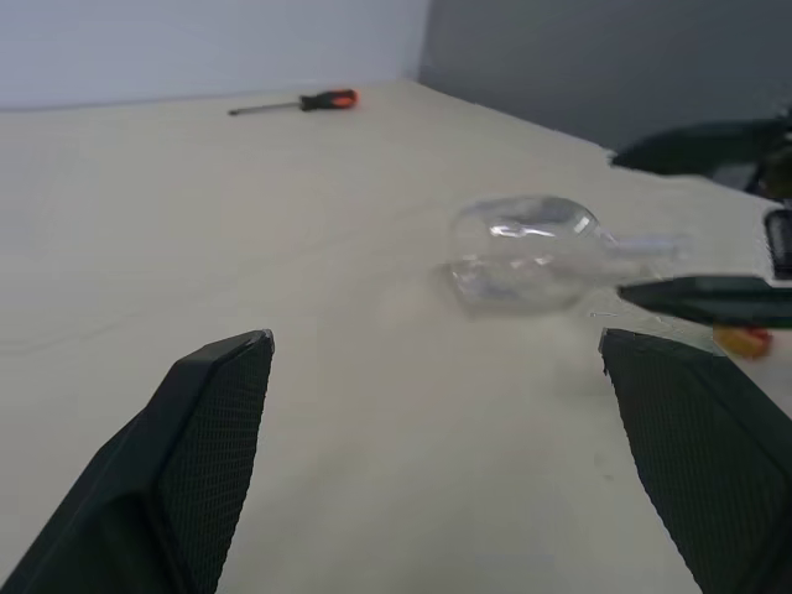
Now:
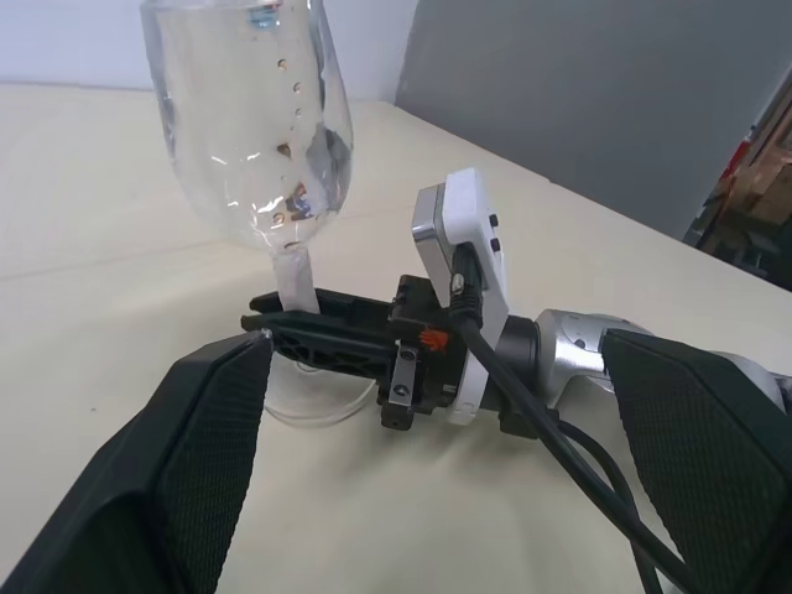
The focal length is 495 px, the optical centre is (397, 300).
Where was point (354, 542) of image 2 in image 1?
out of view
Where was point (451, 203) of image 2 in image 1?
moved
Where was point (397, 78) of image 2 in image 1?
[420, 52]
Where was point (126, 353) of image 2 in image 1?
hidden
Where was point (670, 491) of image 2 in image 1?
on the gripper
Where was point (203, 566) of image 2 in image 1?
on the gripper
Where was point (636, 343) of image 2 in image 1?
on the gripper
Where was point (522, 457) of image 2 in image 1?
hidden
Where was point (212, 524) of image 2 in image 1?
on the gripper
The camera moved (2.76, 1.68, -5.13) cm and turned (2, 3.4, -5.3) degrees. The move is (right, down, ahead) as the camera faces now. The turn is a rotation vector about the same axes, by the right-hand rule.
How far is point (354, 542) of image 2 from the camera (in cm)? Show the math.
In image 1: out of view, so can't triangulate
Depth by eye: about 20.2 cm
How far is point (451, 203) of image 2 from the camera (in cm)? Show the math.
In image 1: it moved, so can't triangulate
Depth by eye: about 17.7 cm
